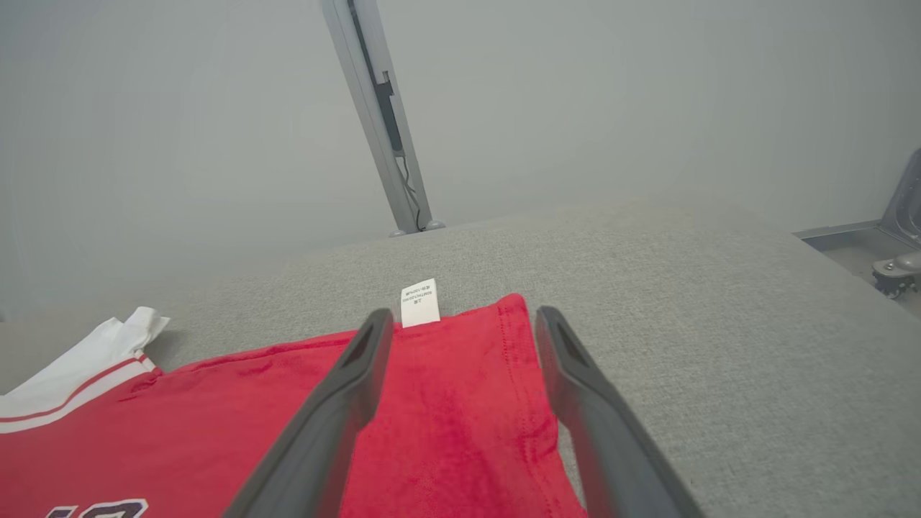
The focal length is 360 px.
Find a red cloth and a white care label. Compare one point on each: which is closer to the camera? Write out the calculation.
Red cloth: pixel (164, 443), depth ≈ 19.9 cm
White care label: pixel (417, 296), depth ≈ 24.0 cm
Depths: 19.9 < 24.0
Closer: red cloth
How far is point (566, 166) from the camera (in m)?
0.618
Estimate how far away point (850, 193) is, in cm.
63.2
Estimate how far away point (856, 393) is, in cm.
16.7
